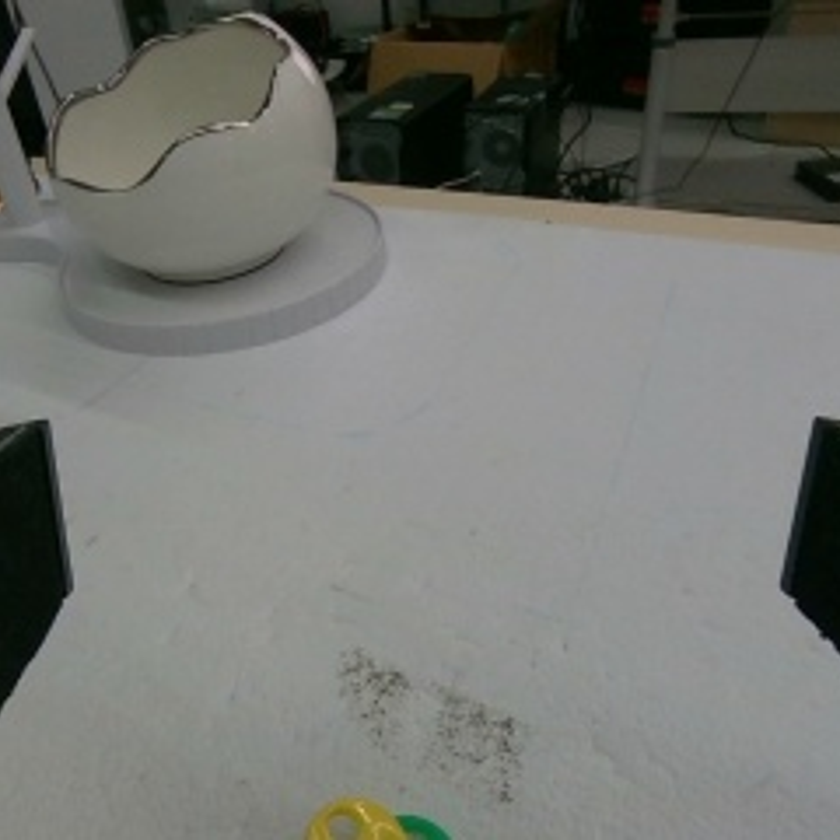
- sensor-to-white eggshell-shaped bowl distance (mm): 296
- the white eggshell-shaped bowl real width (mm): 125
